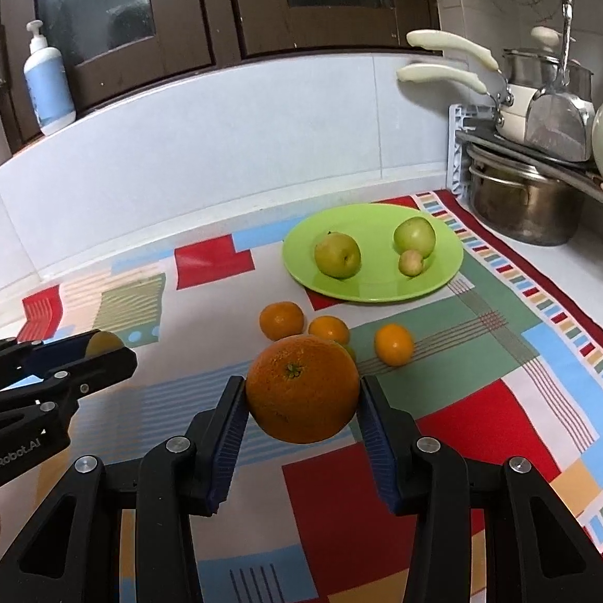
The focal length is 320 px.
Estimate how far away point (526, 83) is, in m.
0.276
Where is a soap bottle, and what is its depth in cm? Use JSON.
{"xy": [58, 106], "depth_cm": 28.5}
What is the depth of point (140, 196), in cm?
39.5
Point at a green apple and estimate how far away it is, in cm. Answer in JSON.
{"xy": [336, 252], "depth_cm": 33.1}
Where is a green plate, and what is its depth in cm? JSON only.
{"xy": [371, 224], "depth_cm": 43.5}
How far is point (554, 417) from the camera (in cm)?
18.6
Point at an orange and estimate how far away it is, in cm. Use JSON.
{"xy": [302, 384], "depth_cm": 10.1}
